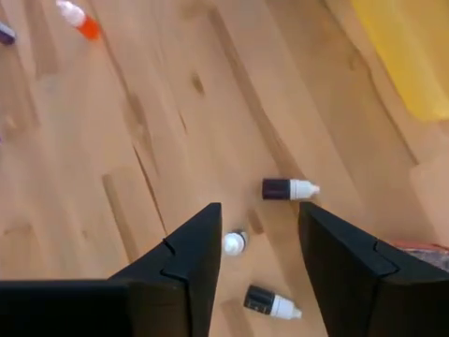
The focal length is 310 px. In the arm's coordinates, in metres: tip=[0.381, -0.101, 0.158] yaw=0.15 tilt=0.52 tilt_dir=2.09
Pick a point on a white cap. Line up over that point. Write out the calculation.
White cap: pixel (302, 188)
Where the gripper would land: (288, 211)
Gap right in the image: about 0.013 m
Gap up in the image: about 0.019 m
Image right, in the arm's axes = (cos(yaw), sin(yaw)) = (cos(0.15), sin(0.15)) = (0.989, 0.149)
Image up, in the arm's axes = (-sin(yaw), cos(yaw)) = (-0.149, 0.989)
Move = gap right * image right + gap up * image up = 0.013 * (0.989, 0.149) + 0.019 * (-0.149, 0.989) = (0.010, 0.021) m
Target = tip + move = (0.381, -0.101) + (0.010, 0.021) = (0.391, -0.080) m
Distance to move = sqrt(0.010^2 + 0.021^2) = 0.023 m
Lined up to begin with (within 0.02 m)? 0.023 >= 0.02, so no
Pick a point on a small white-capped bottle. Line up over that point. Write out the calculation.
Small white-capped bottle: pixel (236, 238)
Where the gripper would land: (288, 211)
Gap right in the image: about -0.040 m
Gap up in the image: about -0.020 m
Image right, in the arm's axes = (cos(yaw), sin(yaw)) = (cos(0.15), sin(0.15)) = (0.989, 0.149)
Image up, in the arm's axes = (-sin(yaw), cos(yaw)) = (-0.149, 0.989)
Move = gap right * image right + gap up * image up = -0.040 * (0.989, 0.149) + (-0.020) * (-0.149, 0.989) = (-0.037, -0.026) m
Target = tip + move = (0.381, -0.101) + (-0.037, -0.026) = (0.344, -0.127) m
Distance to move = sqrt((-0.037)^2 + (-0.026)^2) = 0.045 m
Lined up to begin with (within 0.02 m)? 0.045 >= 0.02, so no
